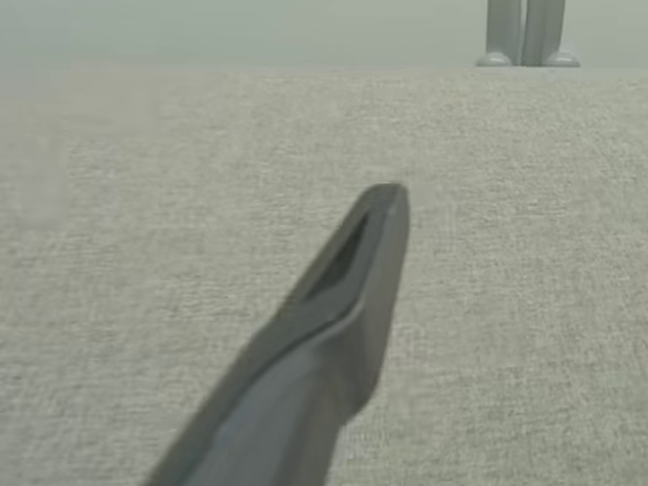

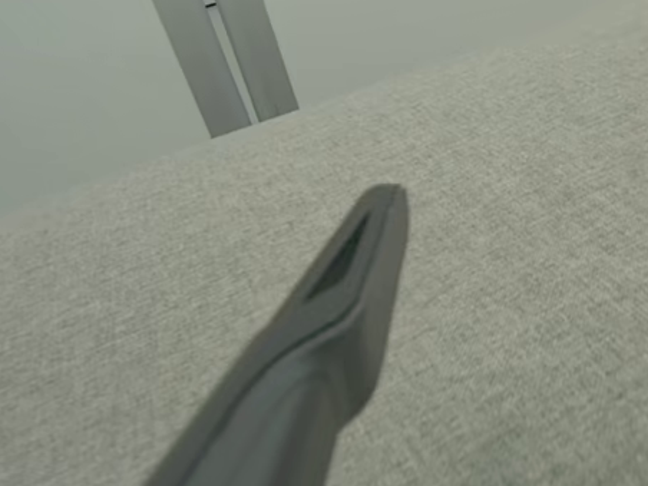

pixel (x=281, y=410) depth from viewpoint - 7.4 cm
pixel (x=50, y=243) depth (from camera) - 26.1 cm
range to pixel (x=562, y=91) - 24.1 cm
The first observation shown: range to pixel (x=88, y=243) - 27.1 cm
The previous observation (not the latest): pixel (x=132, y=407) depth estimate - 21.3 cm
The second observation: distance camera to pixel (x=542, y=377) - 13.5 cm
